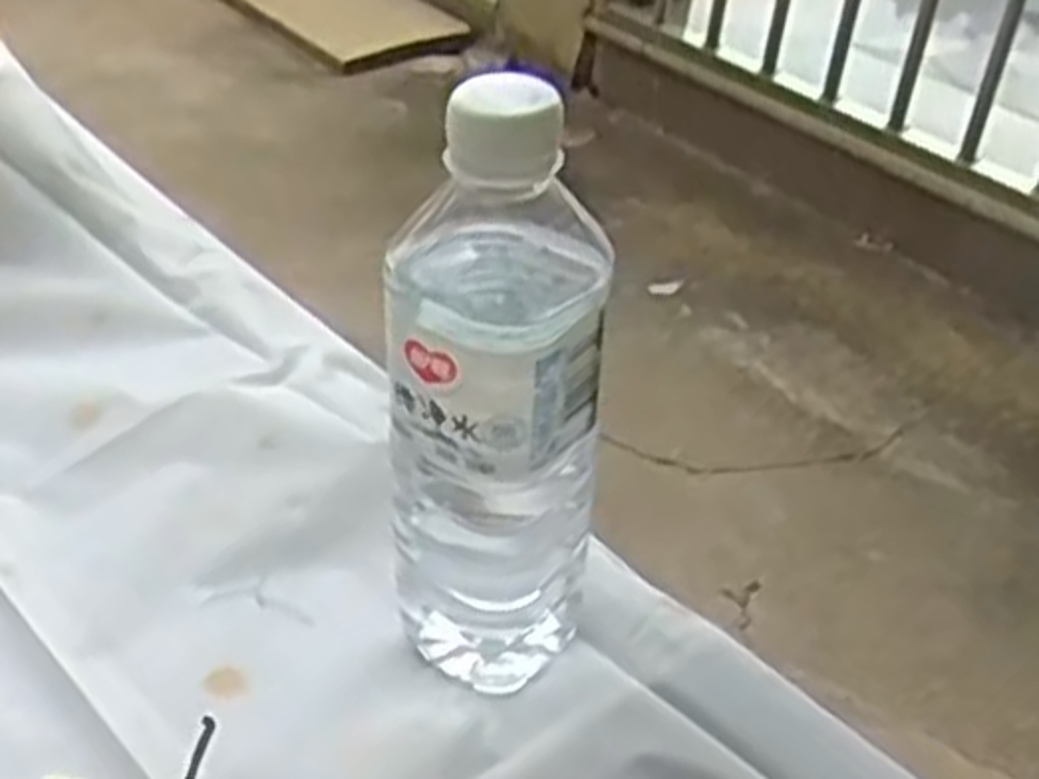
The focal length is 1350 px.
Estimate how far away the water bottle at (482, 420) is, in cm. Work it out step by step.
Edges: (498, 70), (498, 693)
True size ≈ 20.2 cm
Size in the image = 693 - 70 = 623 px
Depth = focal length · true size / size in the image = 1350 · 20.2 / 623 = 43.8 cm
